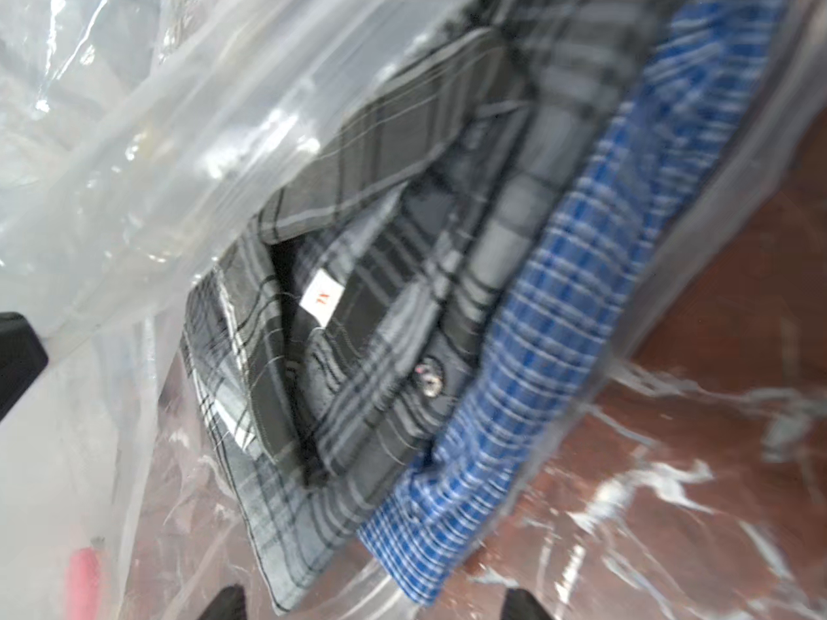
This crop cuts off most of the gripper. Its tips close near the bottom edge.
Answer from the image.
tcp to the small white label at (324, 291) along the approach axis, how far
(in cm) Around 11.3 cm forward.
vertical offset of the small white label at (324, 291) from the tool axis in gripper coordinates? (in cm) The TCP, moving up or down in the end effector's frame to center on the small white label at (324, 291), needs to go 2.7 cm up.
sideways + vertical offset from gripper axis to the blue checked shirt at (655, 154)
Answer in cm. The gripper should go 7.4 cm to the right and 8.0 cm up.
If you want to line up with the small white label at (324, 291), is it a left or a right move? Left, no doubt.
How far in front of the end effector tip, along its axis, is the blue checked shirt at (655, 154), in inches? Around 2.5 in to go.
